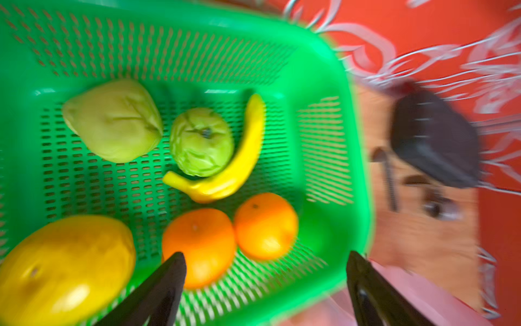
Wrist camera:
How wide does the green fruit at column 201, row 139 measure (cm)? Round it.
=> Side to side, the width of the green fruit at column 201, row 139 is about 6 cm.
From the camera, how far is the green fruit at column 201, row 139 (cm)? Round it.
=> The green fruit at column 201, row 139 appears at a camera distance of 18 cm.
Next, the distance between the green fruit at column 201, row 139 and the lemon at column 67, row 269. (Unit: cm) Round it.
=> From the green fruit at column 201, row 139 to the lemon at column 67, row 269 it is 13 cm.
